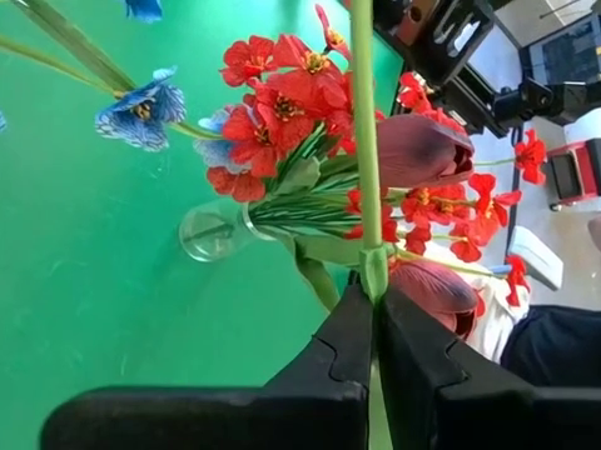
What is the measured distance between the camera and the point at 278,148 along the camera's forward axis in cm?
19.7

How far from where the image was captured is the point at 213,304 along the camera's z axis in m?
0.448

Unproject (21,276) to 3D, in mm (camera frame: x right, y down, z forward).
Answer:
(-235, 44, 363)

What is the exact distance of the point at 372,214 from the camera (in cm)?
10.2

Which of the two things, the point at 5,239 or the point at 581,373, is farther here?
the point at 581,373

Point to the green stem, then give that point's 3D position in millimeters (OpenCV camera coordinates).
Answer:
(368, 255), at (17, 8, 100)

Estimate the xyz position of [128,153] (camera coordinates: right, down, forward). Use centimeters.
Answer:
(-17.1, -7.2, 42.2)

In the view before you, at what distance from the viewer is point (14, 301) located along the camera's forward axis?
358mm

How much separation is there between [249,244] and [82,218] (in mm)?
170

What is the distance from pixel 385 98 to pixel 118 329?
0.489 meters

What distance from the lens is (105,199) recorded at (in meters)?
0.406

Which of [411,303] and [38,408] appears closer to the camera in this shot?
[411,303]

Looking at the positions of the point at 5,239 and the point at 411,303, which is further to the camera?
the point at 5,239

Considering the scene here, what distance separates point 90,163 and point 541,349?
3.090ft

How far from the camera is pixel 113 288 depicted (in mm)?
399

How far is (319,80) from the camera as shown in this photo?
191mm

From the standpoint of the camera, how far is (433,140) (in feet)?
0.544
